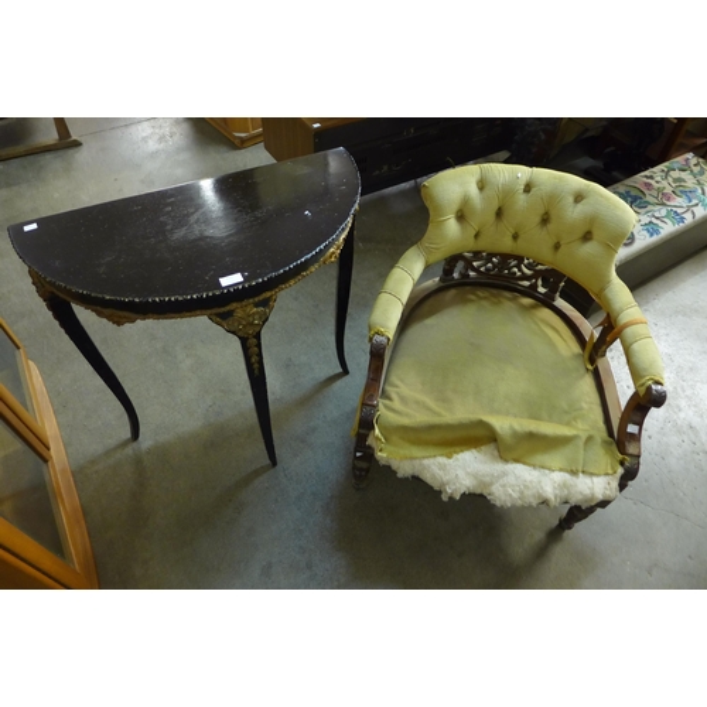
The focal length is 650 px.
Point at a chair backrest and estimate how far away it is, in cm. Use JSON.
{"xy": [528, 218], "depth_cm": 145.2}
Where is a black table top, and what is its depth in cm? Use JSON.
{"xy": [195, 236], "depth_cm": 129.7}
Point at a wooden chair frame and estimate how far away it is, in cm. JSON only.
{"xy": [579, 325], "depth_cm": 152.1}
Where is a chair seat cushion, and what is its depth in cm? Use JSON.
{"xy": [491, 385], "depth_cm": 142.3}
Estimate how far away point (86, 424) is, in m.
1.78
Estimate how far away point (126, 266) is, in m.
1.24
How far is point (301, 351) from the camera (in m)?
1.97
